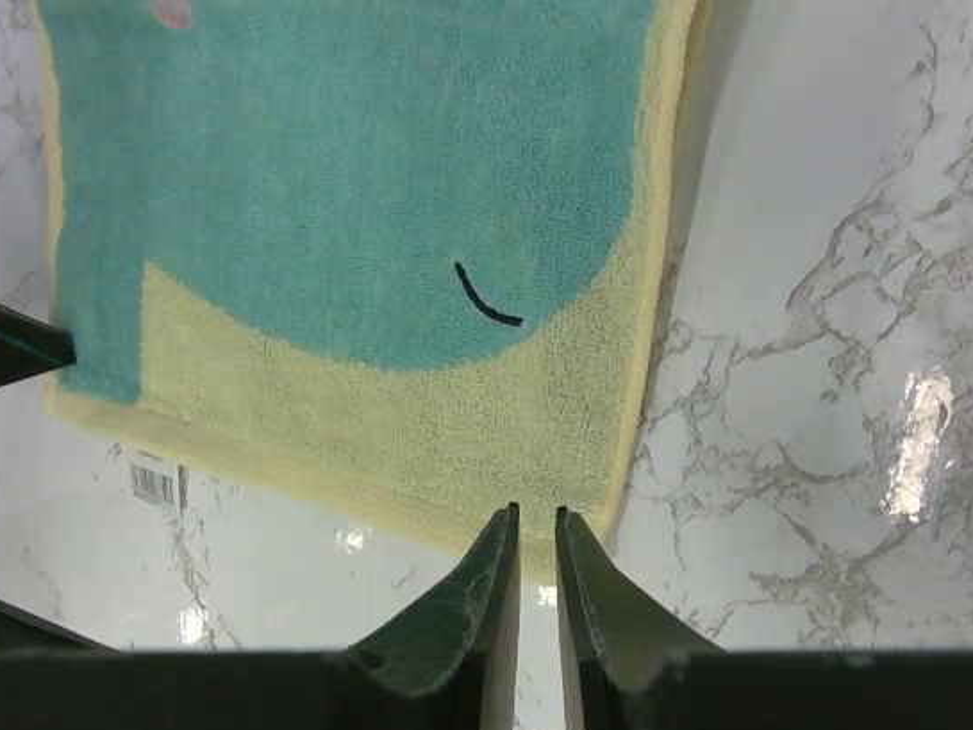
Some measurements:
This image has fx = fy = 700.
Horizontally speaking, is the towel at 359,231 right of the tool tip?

no

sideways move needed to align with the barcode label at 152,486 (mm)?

Probably 162 millimetres left.

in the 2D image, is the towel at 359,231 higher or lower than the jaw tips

The towel at 359,231 is higher in the 2D image.

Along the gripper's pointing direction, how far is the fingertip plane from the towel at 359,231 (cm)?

About 11.6 centimetres.

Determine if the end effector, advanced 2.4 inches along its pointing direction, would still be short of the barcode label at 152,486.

yes

